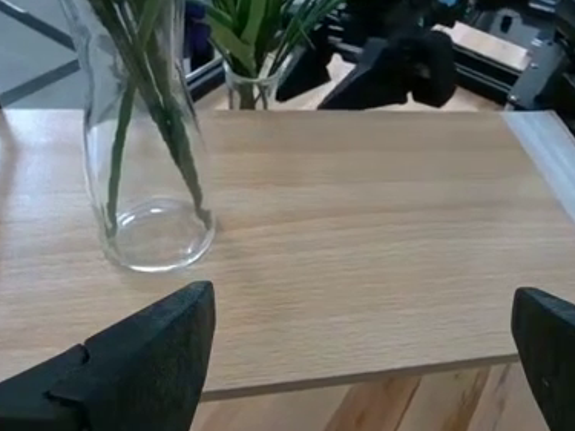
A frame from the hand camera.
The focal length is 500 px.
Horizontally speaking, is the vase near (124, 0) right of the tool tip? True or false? false
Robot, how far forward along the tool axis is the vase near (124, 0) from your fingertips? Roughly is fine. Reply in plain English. 8 centimeters along the approach axis.
